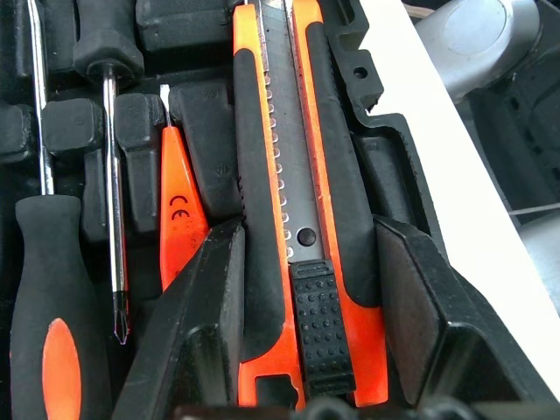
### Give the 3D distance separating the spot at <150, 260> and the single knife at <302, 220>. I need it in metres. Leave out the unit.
0.050

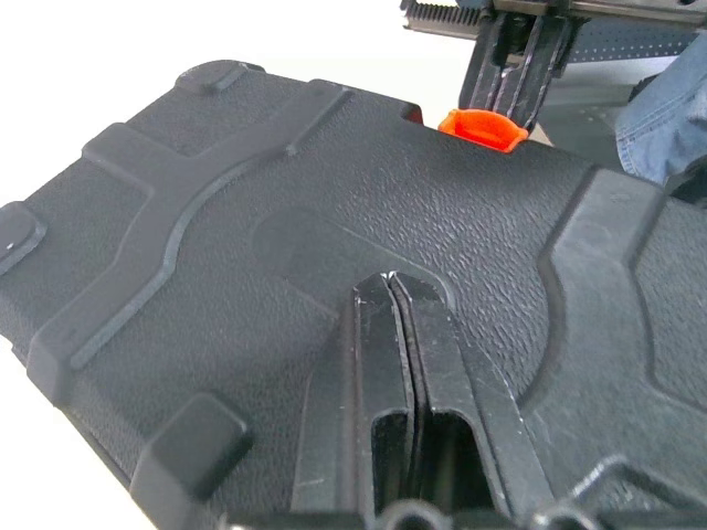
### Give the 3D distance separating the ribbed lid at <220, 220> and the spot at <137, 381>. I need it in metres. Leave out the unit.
0.050

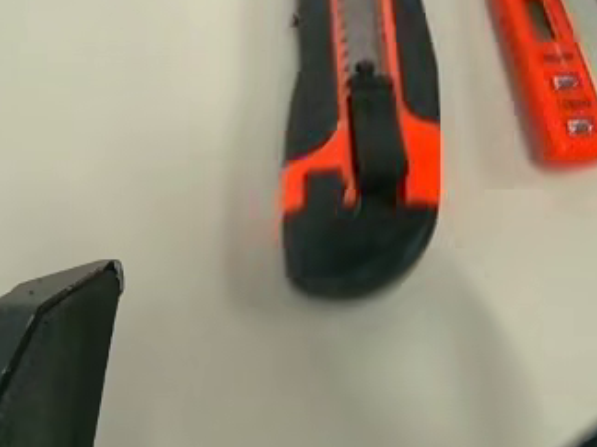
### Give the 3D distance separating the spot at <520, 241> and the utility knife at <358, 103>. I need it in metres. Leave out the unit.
0.052

